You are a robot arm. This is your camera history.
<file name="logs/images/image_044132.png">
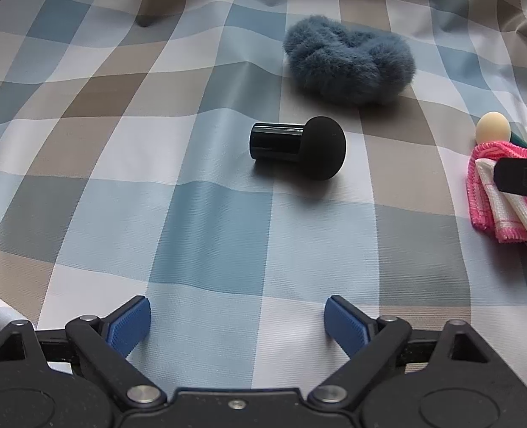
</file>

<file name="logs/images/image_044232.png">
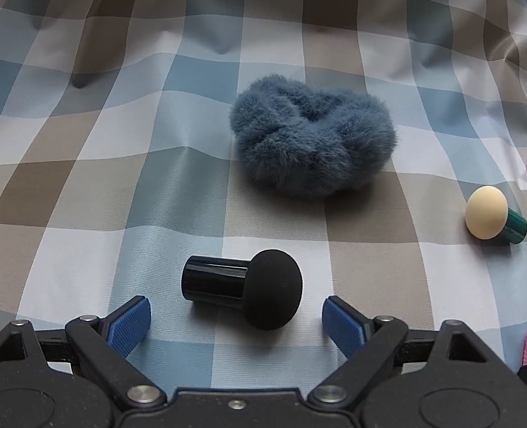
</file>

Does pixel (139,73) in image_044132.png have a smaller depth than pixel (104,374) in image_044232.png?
No.
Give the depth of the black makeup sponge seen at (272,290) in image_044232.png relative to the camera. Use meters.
0.136
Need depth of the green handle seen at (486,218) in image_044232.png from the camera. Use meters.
0.181
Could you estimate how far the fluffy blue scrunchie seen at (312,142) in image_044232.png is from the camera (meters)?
0.177
